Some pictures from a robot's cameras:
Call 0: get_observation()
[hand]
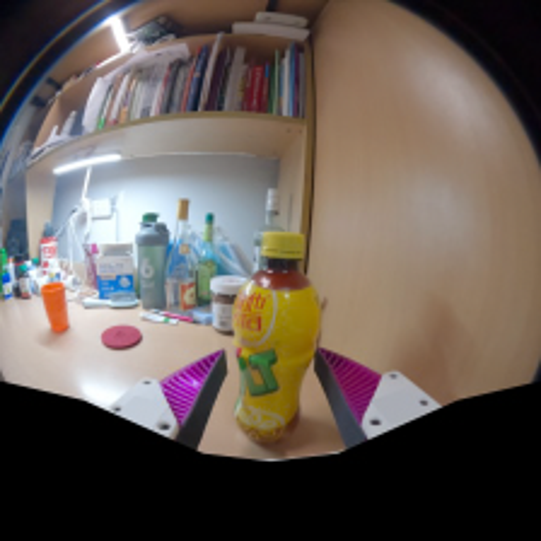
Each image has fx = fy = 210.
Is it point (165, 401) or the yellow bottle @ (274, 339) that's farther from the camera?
yellow bottle @ (274, 339)
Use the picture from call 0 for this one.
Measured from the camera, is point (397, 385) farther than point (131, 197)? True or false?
False.
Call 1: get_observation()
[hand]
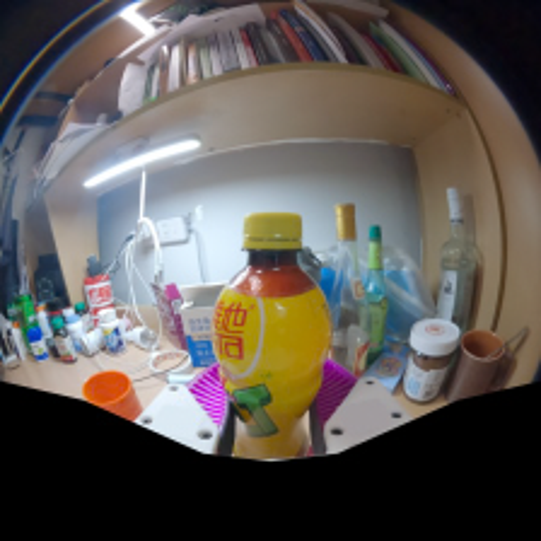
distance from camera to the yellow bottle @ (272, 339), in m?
0.069
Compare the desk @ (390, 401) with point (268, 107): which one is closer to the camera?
desk @ (390, 401)
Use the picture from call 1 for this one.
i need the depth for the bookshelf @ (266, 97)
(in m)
0.233
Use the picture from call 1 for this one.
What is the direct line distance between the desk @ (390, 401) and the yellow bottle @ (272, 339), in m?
0.063
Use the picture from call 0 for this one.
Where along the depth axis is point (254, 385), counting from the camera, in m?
0.140
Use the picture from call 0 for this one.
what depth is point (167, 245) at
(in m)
0.480
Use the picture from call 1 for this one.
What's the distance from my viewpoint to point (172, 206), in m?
0.602
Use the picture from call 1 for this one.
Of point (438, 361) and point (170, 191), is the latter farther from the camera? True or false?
True.
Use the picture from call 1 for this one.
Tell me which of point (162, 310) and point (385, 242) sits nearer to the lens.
point (162, 310)
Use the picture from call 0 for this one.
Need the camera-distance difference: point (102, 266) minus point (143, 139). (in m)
0.063
